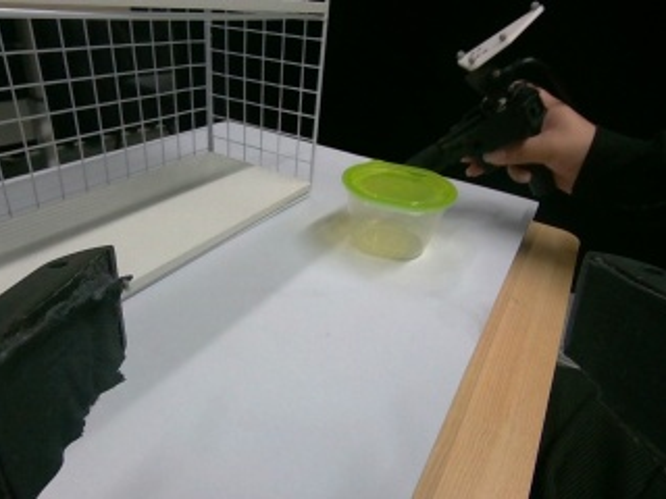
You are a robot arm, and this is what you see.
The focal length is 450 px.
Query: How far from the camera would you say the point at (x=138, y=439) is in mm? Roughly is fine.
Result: 226 mm
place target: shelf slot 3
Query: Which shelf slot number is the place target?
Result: Slot 3
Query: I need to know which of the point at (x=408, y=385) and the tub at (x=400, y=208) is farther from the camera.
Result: the tub at (x=400, y=208)
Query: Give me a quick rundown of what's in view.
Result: A clear container with a green lid sits on a white tabletop with a wooden edge, next to a white wire-grid rack. A person's hand on the right is holding a black gripper-like device close to the container. Dark gripper fingers show at the left and right edges, and the background is mostly black.
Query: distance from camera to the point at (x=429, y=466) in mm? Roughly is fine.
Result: 259 mm
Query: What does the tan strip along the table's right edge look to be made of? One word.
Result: Wood
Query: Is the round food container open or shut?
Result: Shut, lid on
